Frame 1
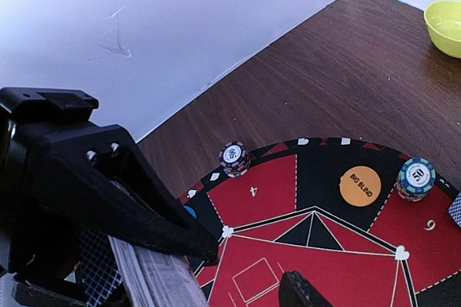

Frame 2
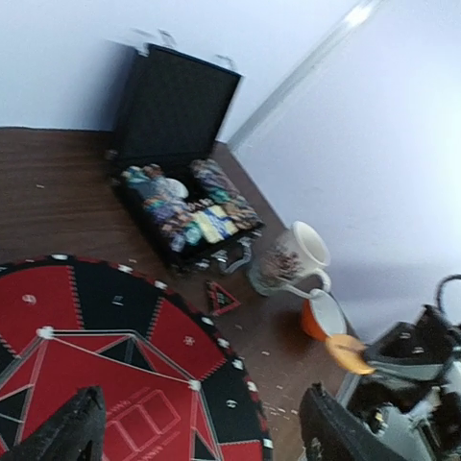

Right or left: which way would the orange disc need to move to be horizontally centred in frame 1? left
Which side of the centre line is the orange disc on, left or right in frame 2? right
